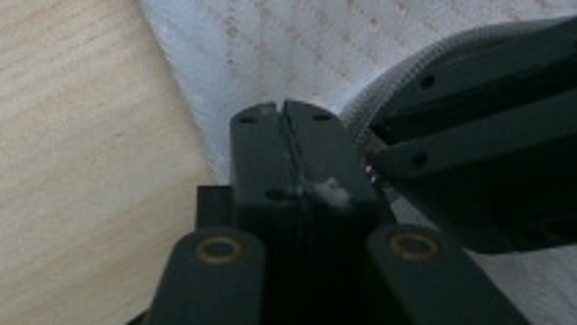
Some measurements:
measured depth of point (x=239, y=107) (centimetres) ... 11.7
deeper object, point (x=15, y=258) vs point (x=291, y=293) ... point (x=15, y=258)
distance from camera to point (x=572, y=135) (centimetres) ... 7.7
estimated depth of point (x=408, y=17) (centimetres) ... 12.4
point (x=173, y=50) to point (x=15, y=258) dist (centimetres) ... 5.0
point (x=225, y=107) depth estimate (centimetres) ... 11.6
